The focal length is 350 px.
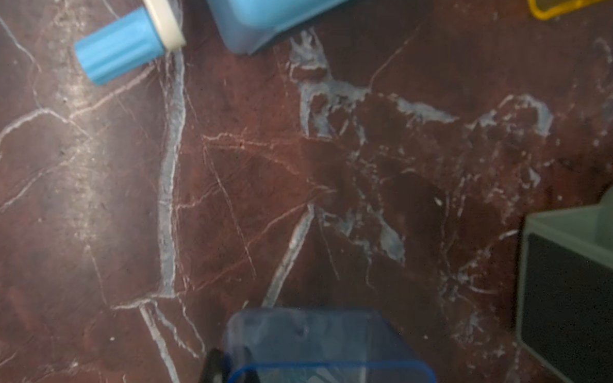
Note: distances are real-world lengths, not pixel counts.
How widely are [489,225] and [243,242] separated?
90mm

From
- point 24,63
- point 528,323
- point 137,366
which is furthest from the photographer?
point 528,323

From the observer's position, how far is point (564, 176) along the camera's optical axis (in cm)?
14.9

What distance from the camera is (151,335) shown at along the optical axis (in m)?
0.123

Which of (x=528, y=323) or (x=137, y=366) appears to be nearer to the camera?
(x=137, y=366)

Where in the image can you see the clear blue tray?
(333,373)

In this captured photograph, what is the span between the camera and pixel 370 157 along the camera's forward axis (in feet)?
0.417

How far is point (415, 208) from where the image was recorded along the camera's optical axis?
13.7 centimetres

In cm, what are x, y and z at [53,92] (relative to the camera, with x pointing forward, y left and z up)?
(9.3, 7.9, 2.9)

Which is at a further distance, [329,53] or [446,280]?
[446,280]

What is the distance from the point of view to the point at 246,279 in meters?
0.127

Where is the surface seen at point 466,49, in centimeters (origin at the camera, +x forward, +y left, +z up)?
(12.6, -5.0, 4.3)

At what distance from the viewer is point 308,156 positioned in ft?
0.397

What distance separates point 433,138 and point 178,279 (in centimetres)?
10.0

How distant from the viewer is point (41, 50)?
8.9cm

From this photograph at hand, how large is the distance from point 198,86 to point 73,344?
100 mm

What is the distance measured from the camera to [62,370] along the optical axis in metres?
0.117

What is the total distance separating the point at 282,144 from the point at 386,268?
59 millimetres
